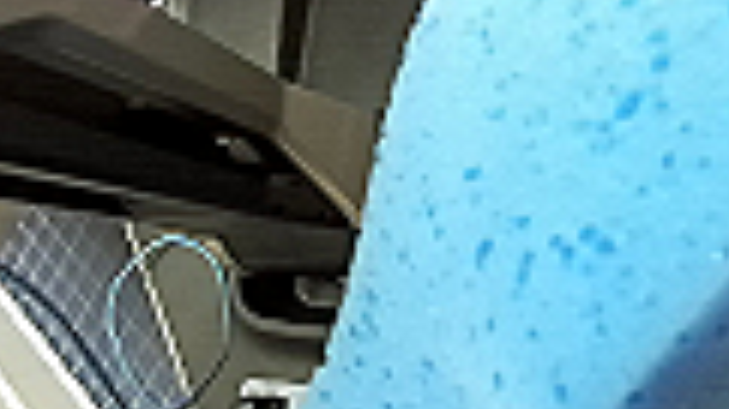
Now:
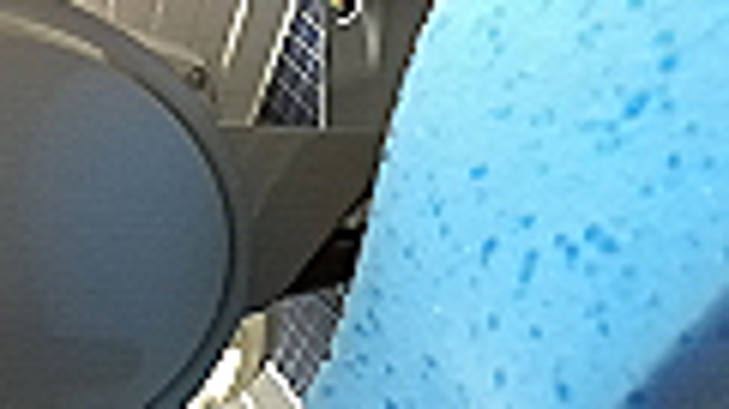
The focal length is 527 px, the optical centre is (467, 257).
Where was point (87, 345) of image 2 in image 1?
out of view
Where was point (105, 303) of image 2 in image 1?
out of view
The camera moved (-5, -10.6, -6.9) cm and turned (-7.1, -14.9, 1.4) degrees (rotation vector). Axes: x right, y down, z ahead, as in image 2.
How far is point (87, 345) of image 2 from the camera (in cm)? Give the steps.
In image 1: out of view, so can't triangulate
Estimated depth ≈ 13.7 cm
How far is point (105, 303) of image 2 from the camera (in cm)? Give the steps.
In image 1: out of view, so can't triangulate
Estimated depth ≈ 13.8 cm
